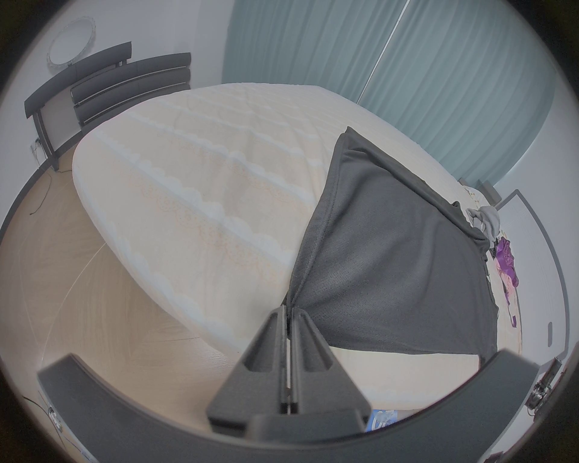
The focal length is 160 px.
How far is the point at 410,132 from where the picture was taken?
105.8 cm

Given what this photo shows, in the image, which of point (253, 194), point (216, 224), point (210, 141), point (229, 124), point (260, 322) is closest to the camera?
point (260, 322)

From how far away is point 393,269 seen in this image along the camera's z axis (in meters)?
0.146

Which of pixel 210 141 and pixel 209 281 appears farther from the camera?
pixel 210 141

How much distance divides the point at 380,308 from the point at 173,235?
0.190 m

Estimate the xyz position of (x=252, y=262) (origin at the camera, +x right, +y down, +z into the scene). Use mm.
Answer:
(-28, 24, 119)

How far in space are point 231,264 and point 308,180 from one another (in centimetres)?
13.4

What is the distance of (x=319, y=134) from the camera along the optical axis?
0.919 feet

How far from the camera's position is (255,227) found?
0.134m

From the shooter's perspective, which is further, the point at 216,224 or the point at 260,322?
the point at 216,224

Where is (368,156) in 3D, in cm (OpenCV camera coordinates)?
(16.0, -15.1, 27.5)

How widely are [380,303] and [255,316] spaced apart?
0.110 m

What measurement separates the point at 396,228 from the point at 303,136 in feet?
0.707

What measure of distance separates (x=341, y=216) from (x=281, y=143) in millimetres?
147

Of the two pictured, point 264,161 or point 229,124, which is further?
point 229,124

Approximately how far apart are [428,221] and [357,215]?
17.9 cm

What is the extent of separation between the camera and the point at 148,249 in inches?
4.01

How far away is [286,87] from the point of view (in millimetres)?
546

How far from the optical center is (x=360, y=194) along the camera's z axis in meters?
0.197

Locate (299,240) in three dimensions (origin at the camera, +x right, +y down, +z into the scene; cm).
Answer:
(1.0, 0.8, 14.0)

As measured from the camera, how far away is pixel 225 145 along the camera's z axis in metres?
0.182

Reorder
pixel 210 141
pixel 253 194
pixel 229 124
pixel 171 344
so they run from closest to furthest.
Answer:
pixel 253 194 < pixel 210 141 < pixel 229 124 < pixel 171 344

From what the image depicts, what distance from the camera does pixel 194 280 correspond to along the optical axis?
0.102 meters
